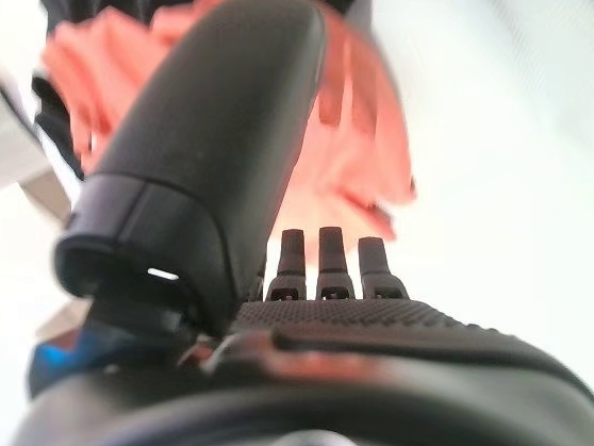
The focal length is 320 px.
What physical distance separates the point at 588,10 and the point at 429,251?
0.556 feet

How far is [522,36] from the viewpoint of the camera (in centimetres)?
19.3

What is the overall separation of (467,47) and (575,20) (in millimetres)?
55

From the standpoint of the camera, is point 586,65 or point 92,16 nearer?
point 586,65

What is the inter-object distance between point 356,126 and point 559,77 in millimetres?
117

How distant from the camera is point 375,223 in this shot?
0.25 meters

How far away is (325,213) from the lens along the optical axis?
9.55 inches

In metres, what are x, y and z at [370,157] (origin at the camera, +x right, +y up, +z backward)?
(0.049, 0.044, -0.217)

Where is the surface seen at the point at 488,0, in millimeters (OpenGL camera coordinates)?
(112, 131, -192)

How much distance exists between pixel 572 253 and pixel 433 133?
0.11m

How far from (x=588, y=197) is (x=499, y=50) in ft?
0.33

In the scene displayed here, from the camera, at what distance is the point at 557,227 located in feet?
0.69

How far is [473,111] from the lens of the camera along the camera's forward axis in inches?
8.19

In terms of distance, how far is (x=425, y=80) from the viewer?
211 mm

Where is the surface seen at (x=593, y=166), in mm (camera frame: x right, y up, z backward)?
(172, 33, -195)

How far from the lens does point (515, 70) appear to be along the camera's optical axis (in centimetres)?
19.7

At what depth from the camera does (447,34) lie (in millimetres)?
202

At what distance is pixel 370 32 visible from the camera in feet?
0.69

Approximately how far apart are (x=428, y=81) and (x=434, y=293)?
0.536 feet
